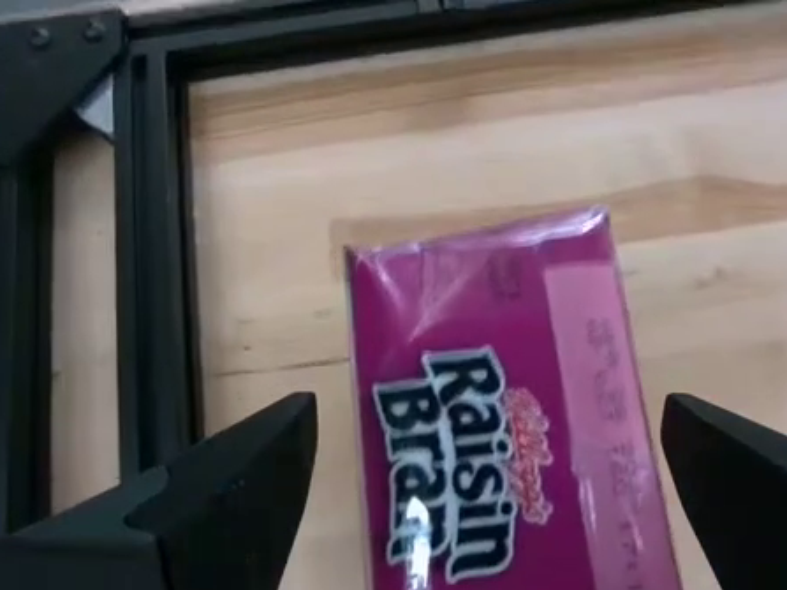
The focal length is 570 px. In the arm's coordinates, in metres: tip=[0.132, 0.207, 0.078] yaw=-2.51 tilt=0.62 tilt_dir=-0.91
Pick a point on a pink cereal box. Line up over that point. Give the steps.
Pink cereal box: at (493, 439)
Going straight down, the gripper lands at: (498, 421)
Error right in the picture ≈ -0.003 m
Error up in the picture ≈ -0.005 m
Picture right, in the arm's axes = (cos(yaw), sin(yaw)) = (cos(-2.51), sin(-2.51)) = (-0.807, -0.590)
Picture up, in the arm's axes = (-sin(yaw), cos(yaw)) = (0.590, -0.807)
Move = error right * picture right + error up * picture up = -0.003 * (-0.807, -0.590) + (-0.005) * (0.590, -0.807) = (-0.001, 0.006) m
New position = tip + move = (0.132, 0.207) + (-0.001, 0.006) = (0.131, 0.213) m
Length of the move = sqrt((-0.001)^2 + 0.006^2) = 0.006 m
Lined up before moving (within 0.02 m)? 0.006 < 0.02, so yes
